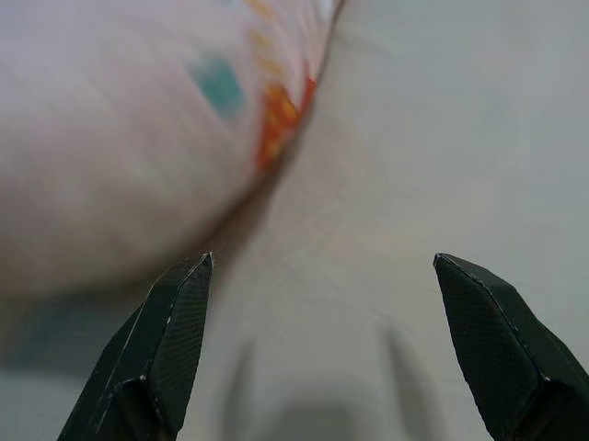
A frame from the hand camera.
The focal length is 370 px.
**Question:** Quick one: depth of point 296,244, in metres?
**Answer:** 0.223 metres

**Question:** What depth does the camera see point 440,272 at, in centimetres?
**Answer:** 10.9 centimetres

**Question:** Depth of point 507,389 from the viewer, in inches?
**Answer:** 3.0 inches

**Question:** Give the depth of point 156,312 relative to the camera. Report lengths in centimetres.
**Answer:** 7.8 centimetres

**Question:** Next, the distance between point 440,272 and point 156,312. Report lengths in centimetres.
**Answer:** 7.8 centimetres

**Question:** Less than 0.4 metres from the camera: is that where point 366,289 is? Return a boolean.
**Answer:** true

